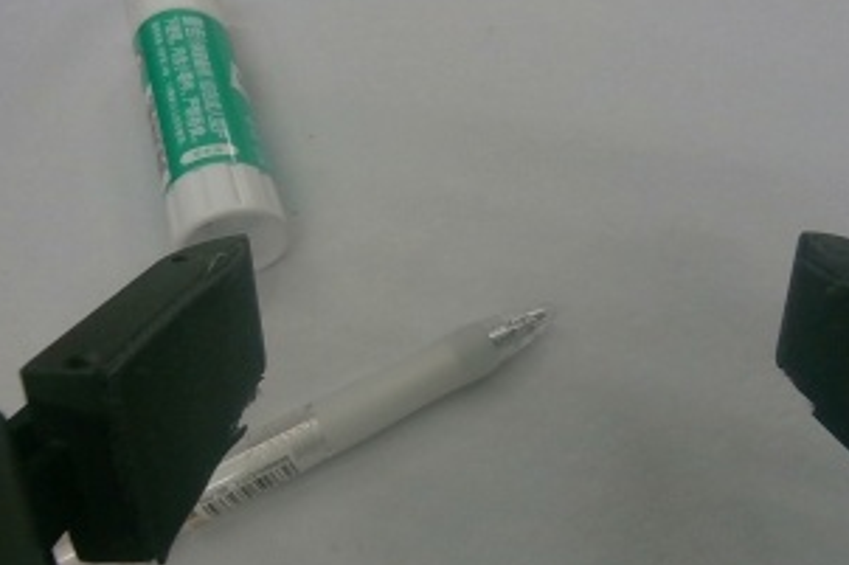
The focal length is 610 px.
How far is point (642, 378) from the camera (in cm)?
13.3
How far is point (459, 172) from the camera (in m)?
0.16
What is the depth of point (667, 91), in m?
0.17
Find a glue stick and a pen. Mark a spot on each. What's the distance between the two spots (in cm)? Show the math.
Glue stick: at (203, 105), depth ≈ 14.5 cm
Pen: at (361, 400), depth ≈ 12.6 cm
Gap across the image ≈ 7.8 cm
Depth gap = 14.5 − 12.6 = 1.9 cm
Total distance = √(gap across the image² + depth gap²) = √(7.8² + 1.9²) = 8.0 cm
